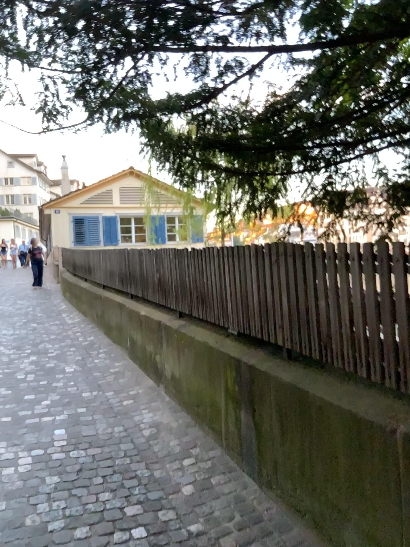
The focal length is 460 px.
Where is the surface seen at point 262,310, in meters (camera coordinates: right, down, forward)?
(0.35, 0.25, 2.73)

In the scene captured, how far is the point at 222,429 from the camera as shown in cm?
312

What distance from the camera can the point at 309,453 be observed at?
6.98 ft

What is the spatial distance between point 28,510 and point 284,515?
1367 mm

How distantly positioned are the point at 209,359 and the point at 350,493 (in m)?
1.56

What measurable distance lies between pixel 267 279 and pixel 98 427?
6.35 feet

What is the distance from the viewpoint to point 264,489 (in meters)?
2.56

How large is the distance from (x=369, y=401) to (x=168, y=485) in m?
1.46

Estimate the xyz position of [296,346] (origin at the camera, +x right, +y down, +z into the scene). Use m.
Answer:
(0.49, 0.41, 2.41)

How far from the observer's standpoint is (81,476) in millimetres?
2838

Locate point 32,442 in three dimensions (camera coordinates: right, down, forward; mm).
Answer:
(-1249, 1268, 3322)

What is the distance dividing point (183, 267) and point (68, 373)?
204 cm

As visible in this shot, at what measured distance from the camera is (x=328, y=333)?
215 cm

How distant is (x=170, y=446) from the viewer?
10.6 feet

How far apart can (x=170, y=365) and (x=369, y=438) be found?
8.35ft

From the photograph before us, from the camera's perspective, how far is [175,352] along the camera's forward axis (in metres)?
4.00

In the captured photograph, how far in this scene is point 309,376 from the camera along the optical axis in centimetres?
224

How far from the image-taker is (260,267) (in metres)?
2.72
